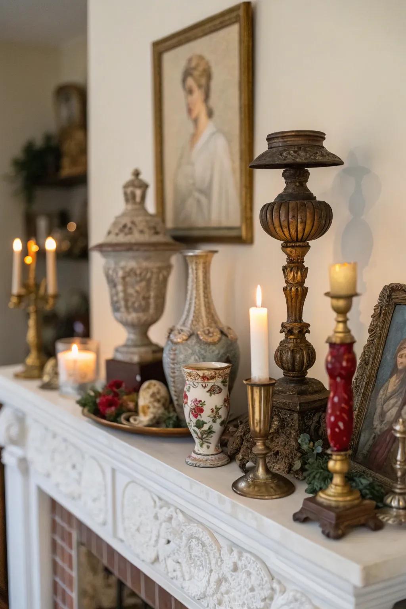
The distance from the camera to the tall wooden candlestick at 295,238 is 4 ft.
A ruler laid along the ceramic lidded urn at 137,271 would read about 1 ft.
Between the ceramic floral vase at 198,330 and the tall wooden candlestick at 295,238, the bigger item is the tall wooden candlestick.
